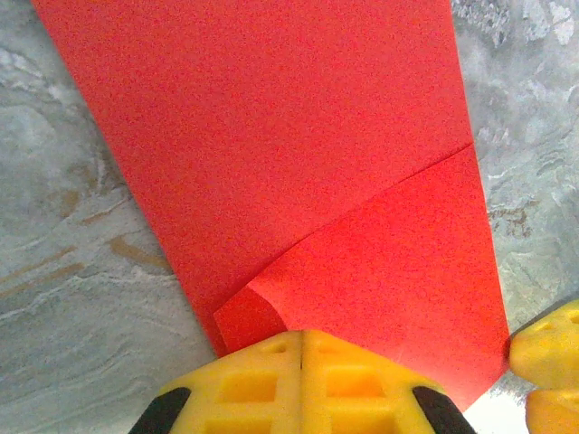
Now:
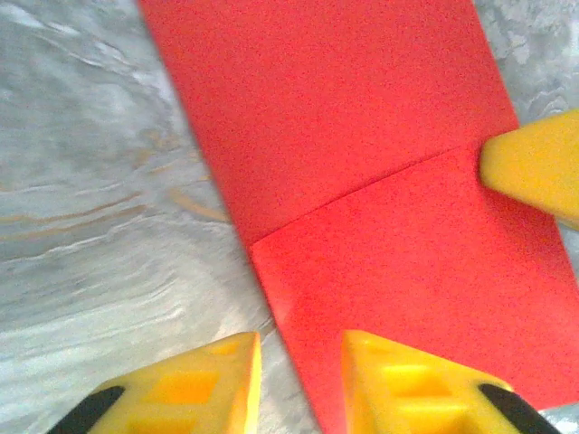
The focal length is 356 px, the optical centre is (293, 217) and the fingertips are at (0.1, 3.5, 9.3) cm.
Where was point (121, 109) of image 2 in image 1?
[36, 140]
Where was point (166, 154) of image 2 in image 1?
[104, 194]
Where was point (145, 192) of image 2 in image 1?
[79, 246]
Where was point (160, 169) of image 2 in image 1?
[98, 215]
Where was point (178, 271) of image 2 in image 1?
[133, 338]
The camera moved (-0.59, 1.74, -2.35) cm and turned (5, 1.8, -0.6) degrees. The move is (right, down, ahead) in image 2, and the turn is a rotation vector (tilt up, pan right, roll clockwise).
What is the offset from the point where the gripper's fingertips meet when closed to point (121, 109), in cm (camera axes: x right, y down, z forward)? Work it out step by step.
In image 1: (36, 140)
Lens distortion: small
With the camera's turn undone = (36, 140) rotated by (-5, -1.8, 0.6) degrees = (23, 168)
Disparity in x = 23 - 121 = -98 px
Pixels from centre = 23 - 293 = -270 px
Depth = (focal length * move right - pixels from centre * move ahead) / disparity = (356 * (-0.59) - (-270) * (-2.35)) / (-98) = (-210.04 - 634.5) / (-98) = -844.54 / (-98) = 8.6 cm
Right of the camera = (x - centre x) * depth / focal length = (121 - 293) * 8.6 / 356 = -4.2 cm
Down from the camera = (y - centre y) * depth / focal length = (109 - 217) * 8.6 / 356 = -2.6 cm
Offset = (right, down, depth) - fingertips = (-4.2, -2.6, 8.6) - (0.1, 3.5, 9.3) = (-4.3, -6.1, -0.7) cm
Between the fingers? no
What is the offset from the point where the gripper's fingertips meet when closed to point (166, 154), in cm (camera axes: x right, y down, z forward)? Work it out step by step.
In image 1: (104, 194)
Lens distortion: small
With the camera's turn undone = (104, 194) rotated by (-5, -1.8, 0.6) degrees = (90, 223)
Disparity in x = 90 - 166 = -76 px
Pixels from centre = 90 - 293 = -203 px
Depth = (focal length * move right - pixels from centre * move ahead) / disparity = (356 * (-0.59) - (-203) * (-2.35)) / (-76) = (-210.04 - 477.05) / (-76) = -687.09 / (-76) = 9.0 cm
Right of the camera = (x - centre x) * depth / focal length = (166 - 293) * 9.0 / 356 = -3.2 cm
Down from the camera = (y - centre y) * depth / focal length = (154 - 217) * 9.0 / 356 = -1.6 cm
Offset = (right, down, depth) - fingertips = (-3.2, -1.6, 9.0) - (0.1, 3.5, 9.3) = (-3.3, -5.1, -0.3) cm
Between the fingers? no
